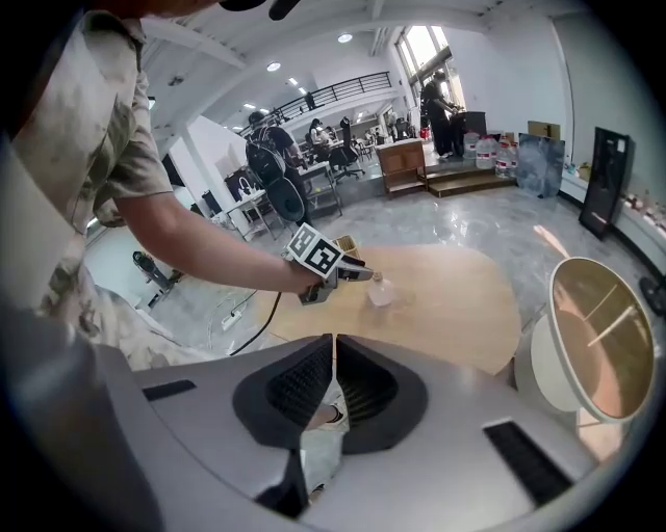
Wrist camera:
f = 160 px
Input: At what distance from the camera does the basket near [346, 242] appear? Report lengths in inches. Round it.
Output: 28 inches
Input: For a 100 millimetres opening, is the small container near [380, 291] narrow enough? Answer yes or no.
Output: yes
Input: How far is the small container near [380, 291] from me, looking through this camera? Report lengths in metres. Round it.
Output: 0.45 metres
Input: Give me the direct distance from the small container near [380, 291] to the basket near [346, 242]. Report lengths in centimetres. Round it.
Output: 31 centimetres
